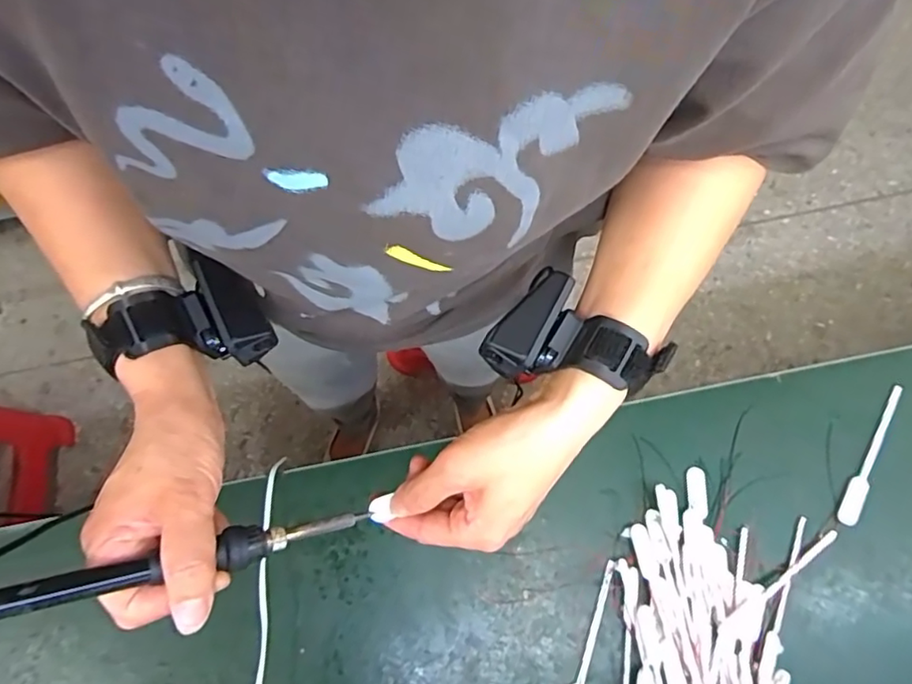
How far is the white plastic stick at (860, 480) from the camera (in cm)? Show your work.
Opposite edges: (898, 384), (843, 525)
Physical size ~ 13.8 cm
Apparent size = sqrt((898 - 843)**2 + (525 - 384)**2) = 151 px
Focal length ~ 580 px
Distance from the camera = focal length * physical size / apparent size = 580 * 13.8 / 151 = 53.0 cm
